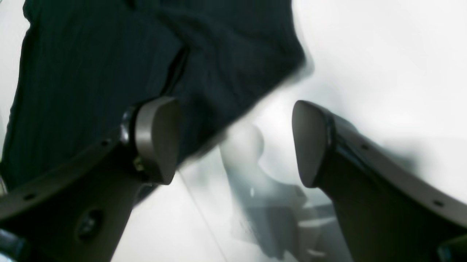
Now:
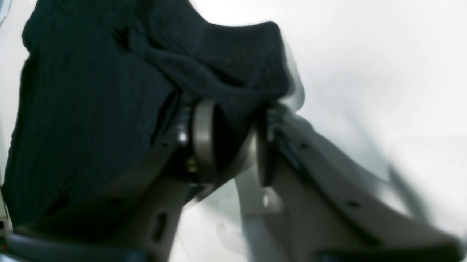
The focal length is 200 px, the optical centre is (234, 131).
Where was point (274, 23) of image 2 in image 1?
out of view
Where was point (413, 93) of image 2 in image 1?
[404, 51]
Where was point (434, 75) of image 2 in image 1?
[422, 36]
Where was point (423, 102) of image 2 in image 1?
[412, 59]
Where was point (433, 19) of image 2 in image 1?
out of view
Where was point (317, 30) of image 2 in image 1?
out of view
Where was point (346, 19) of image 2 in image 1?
out of view
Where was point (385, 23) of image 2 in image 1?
out of view
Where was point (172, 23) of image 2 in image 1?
out of view
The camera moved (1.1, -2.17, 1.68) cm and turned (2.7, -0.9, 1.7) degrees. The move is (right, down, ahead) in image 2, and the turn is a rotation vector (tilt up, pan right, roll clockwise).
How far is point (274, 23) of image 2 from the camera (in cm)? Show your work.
Same point in image 1: out of view, so can't triangulate
Depth ≈ 11.2 cm
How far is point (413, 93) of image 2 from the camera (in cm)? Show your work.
Same point in image 1: (404, 51)
Lens distortion: small
With the camera's turn undone = (404, 51) rotated by (-2.7, 0.9, -1.7) degrees = (404, 56)
Parallax in y = 56 − 93 = -37 px
Pixels from centre = 56 − 131 = -75 px
Depth = (focal length × move down − pixels from centre × move ahead) ÷ parallax = (200 × (-2.17) − (-75) × 1.68) ÷ (-37) = (-434 − (-126)) ÷ (-37) = -308 ÷ (-37) = 8.3 cm
